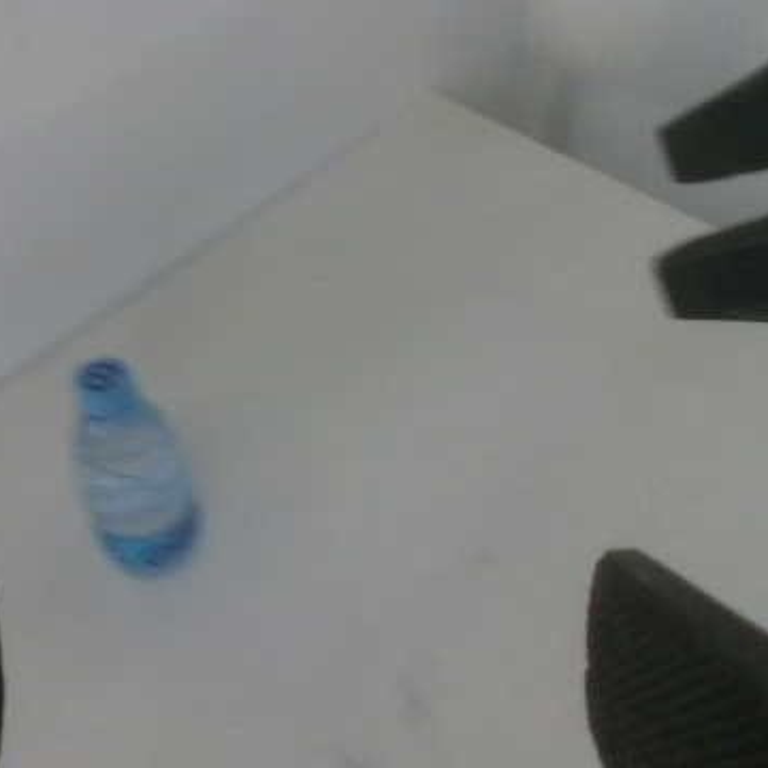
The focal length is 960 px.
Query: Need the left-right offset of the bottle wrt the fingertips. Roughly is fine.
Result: Something like 7 centimeters to the left.
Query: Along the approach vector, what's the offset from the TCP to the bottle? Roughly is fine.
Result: Around 36 centimeters to go.
